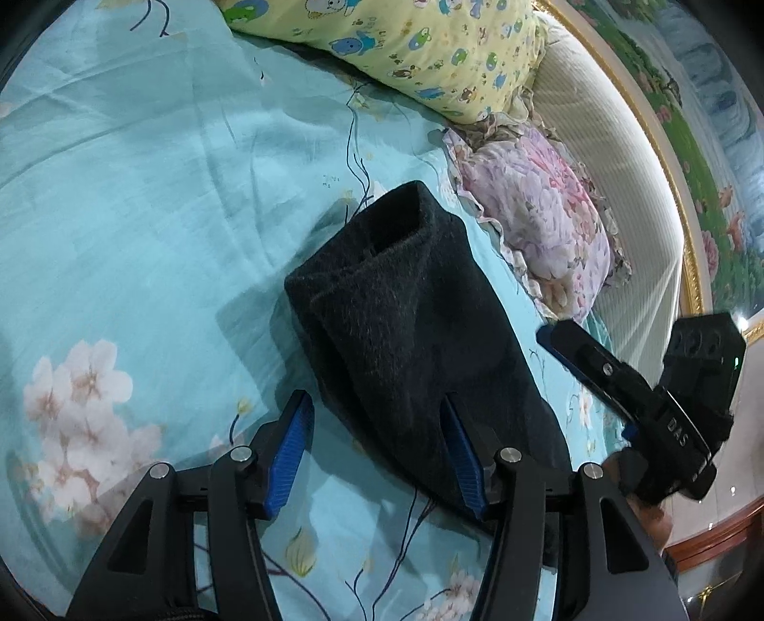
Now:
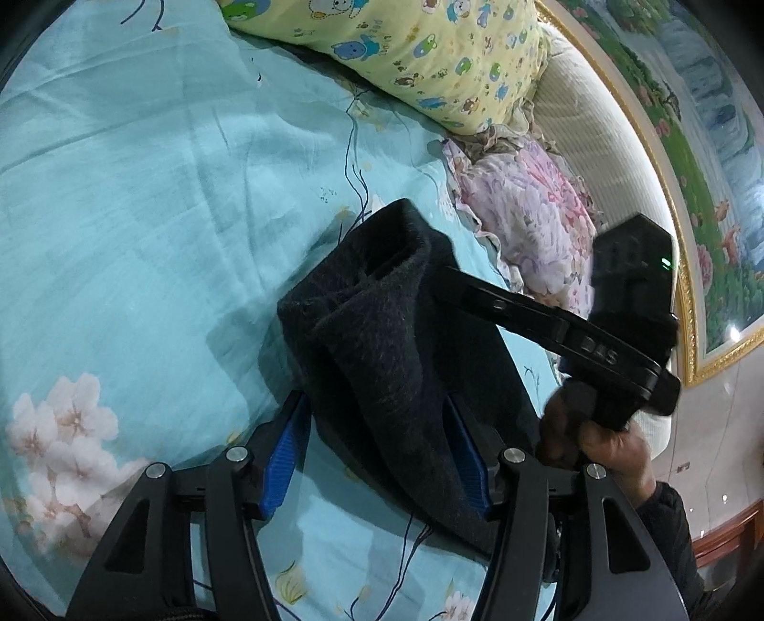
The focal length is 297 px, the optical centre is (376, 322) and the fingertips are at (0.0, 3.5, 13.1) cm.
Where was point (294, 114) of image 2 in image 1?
[296, 109]
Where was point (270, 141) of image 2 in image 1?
[274, 134]
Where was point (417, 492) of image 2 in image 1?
[418, 470]
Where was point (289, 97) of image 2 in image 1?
[291, 93]
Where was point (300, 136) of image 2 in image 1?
[303, 129]
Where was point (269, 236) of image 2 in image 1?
[275, 219]
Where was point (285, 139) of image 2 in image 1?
[288, 131]
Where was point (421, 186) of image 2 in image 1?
[422, 173]
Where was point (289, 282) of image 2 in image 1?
[295, 259]
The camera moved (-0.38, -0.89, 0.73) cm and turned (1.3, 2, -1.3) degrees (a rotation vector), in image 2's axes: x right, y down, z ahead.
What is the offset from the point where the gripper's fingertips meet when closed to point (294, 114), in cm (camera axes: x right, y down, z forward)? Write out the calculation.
Match in image 1: (296, 109)
Lens distortion: too large to triangulate
Depth: about 13.6 cm
Right of the camera: about -4.7 cm
Down from the camera: about -12.1 cm
From the fingertips = (right, down, depth) - fingertips = (-4.7, -12.1, 13.6) - (0.0, 3.5, 13.1) = (-4.7, -15.6, 0.5) cm
Would the fingertips close on that exact spot? no
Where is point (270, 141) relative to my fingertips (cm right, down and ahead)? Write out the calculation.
Match in image 1: (274, 134)
Lens distortion: too large to triangulate
Depth: about 11.8 cm
Right of the camera: about -5.2 cm
Down from the camera: about -8.9 cm
From the fingertips = (right, down, depth) - fingertips = (-5.2, -8.9, 11.8) - (0.0, 3.5, 13.1) = (-5.2, -12.4, -1.3) cm
Would the fingertips close on that exact spot? no
